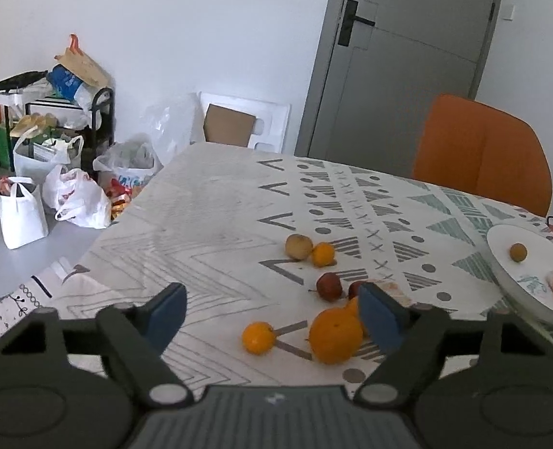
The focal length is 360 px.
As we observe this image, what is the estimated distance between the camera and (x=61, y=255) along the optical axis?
4.218ft

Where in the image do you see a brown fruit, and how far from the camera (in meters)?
(298,245), 0.363 meters

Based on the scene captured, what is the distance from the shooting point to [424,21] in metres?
1.475

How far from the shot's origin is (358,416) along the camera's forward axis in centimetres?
5.5

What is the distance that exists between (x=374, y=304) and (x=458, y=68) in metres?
1.921

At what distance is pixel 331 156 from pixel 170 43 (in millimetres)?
1021

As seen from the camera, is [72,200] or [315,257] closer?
[315,257]

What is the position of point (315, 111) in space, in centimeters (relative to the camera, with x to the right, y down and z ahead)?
(19.9, -56.5, 174.3)

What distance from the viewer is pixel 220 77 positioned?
5.483 feet

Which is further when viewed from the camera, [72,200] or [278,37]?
[278,37]

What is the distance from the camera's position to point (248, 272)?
0.335 meters

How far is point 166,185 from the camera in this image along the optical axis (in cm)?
45.1

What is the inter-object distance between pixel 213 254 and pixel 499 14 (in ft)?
6.421

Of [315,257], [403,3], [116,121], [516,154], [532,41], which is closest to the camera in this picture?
[315,257]

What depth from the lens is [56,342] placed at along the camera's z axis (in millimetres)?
72

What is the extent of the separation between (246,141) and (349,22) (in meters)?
0.786

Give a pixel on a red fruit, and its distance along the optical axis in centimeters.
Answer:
(328, 286), 32.0 centimeters

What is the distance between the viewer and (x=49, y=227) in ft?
4.565

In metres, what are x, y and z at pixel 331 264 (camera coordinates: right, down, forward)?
(0.058, 0.042, 0.376)
